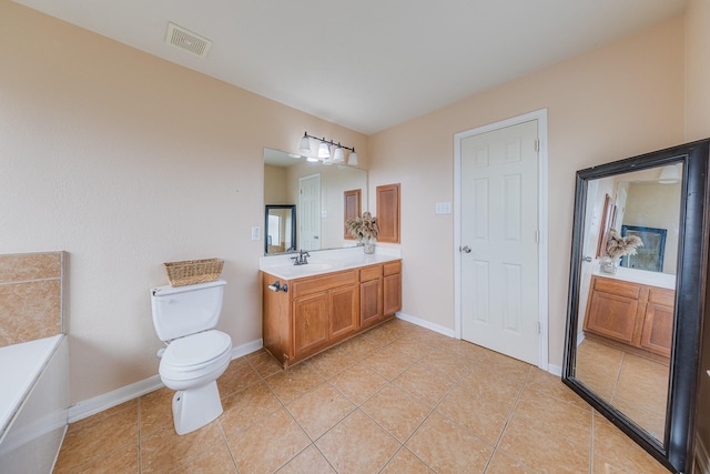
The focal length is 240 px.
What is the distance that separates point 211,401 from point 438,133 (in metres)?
2.98

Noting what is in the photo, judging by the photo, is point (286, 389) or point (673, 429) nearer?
point (673, 429)

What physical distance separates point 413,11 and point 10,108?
7.63ft

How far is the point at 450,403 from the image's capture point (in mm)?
1620

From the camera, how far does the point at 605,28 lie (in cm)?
153

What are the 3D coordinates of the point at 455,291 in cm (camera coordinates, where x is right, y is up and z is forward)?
(104, -56, 249)

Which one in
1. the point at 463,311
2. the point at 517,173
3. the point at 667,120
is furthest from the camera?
the point at 463,311

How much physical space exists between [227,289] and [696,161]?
302 centimetres

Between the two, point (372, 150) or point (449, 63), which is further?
point (372, 150)

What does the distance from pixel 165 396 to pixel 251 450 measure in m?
0.89

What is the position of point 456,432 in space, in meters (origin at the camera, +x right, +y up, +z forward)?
(0.59, -1.13, 1.40)

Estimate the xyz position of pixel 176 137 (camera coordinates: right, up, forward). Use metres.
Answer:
(-1.36, 0.76, 1.84)

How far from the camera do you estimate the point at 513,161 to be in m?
2.10

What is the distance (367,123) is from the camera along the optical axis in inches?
115

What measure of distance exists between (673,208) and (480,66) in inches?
59.2

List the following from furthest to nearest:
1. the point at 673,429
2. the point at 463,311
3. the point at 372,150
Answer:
the point at 372,150 > the point at 463,311 > the point at 673,429

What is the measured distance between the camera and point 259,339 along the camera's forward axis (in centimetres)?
231

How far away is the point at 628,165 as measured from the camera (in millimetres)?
1442

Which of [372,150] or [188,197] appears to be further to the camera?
[372,150]

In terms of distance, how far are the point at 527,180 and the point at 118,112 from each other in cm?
309

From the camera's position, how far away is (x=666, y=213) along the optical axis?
130cm

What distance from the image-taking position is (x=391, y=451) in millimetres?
1288

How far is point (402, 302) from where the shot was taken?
299 centimetres
